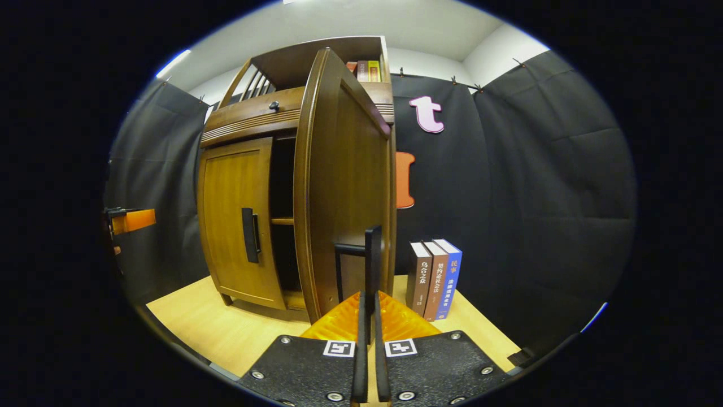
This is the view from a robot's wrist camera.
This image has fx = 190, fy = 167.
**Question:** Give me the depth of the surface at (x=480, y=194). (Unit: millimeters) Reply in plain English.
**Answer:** About 838 mm from the camera.

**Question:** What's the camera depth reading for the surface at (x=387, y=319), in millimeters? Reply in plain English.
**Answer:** 94 mm or so.

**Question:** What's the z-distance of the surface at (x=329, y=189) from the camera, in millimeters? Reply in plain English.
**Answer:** It's 169 mm away.

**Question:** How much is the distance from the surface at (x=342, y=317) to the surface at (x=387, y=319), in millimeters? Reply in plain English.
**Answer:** 29 mm

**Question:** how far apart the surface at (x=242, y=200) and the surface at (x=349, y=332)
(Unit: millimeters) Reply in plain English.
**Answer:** They're about 442 mm apart.

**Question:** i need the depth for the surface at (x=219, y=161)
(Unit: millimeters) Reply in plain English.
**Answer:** Depth: 376 mm.

